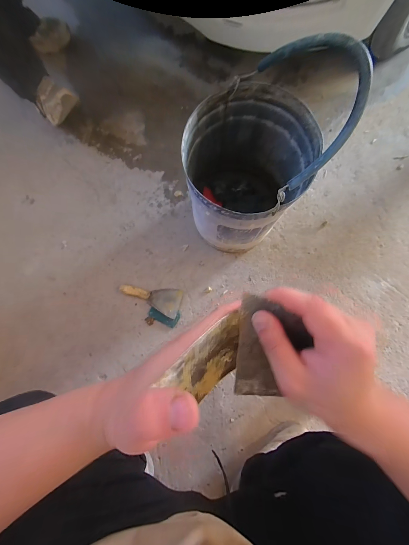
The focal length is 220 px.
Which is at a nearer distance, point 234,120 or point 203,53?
point 234,120

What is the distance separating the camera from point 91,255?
0.744 meters

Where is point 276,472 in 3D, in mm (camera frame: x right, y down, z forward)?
(146, 403, 444)

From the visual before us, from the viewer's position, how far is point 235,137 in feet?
1.894

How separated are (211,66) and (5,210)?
94.7 cm

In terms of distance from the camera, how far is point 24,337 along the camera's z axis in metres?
0.704

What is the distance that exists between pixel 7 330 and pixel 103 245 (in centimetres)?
39.6

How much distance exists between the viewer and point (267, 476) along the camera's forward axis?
1.463 ft

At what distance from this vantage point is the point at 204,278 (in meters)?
0.742

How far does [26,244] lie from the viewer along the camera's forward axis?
0.762 meters

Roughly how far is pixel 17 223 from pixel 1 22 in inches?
22.06

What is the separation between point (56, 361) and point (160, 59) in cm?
115.5

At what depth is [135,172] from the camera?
795mm

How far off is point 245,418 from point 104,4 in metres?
1.769

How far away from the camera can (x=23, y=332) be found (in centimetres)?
70.4

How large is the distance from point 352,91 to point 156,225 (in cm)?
90.1

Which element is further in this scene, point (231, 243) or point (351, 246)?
point (351, 246)

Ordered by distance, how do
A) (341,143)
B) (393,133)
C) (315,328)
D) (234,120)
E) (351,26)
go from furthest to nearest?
(393,133) → (351,26) → (234,120) → (341,143) → (315,328)

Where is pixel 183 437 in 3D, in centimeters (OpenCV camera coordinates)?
(-6.2, 49.7, 66.1)

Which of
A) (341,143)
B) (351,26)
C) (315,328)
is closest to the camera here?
(315,328)

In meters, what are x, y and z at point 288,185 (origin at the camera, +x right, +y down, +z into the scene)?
(0.140, -0.145, 0.365)

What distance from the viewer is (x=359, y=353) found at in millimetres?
156

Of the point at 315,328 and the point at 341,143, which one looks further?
the point at 341,143
